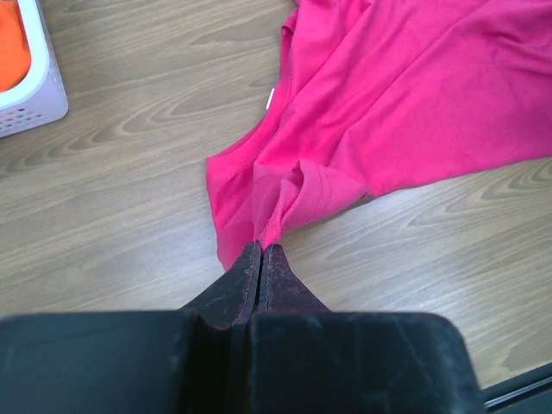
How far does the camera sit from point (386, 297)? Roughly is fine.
36 cm.
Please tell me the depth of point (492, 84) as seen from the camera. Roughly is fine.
39 cm.
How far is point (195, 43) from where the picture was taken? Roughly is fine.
39 cm.
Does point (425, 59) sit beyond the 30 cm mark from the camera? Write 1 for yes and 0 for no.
1
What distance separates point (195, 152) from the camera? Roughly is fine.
37 cm.
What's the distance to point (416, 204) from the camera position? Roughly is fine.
37 cm.
